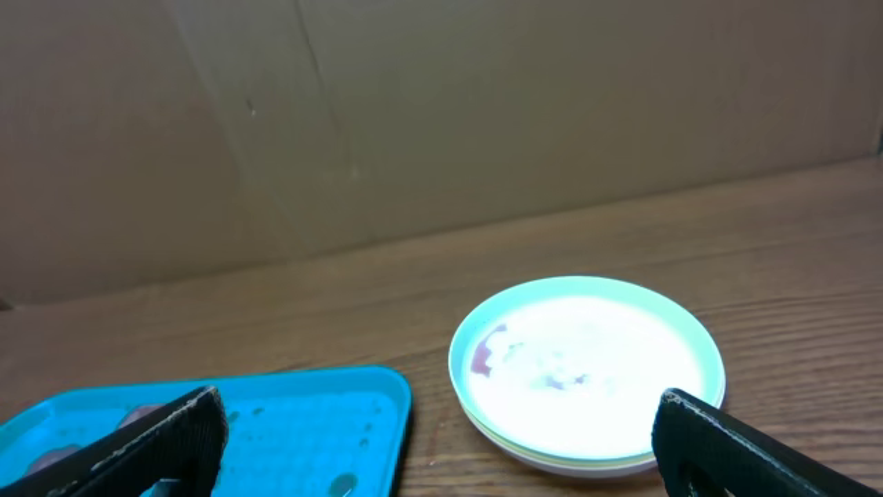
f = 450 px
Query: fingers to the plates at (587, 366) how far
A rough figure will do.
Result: 27 cm away.
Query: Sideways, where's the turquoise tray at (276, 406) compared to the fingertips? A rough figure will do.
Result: 14 cm to the left.
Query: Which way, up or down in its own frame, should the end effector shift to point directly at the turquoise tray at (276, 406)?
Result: The gripper should go down.
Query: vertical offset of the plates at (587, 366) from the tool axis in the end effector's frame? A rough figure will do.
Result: You'd move 15 cm down.
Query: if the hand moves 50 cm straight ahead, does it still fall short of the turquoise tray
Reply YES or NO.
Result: NO
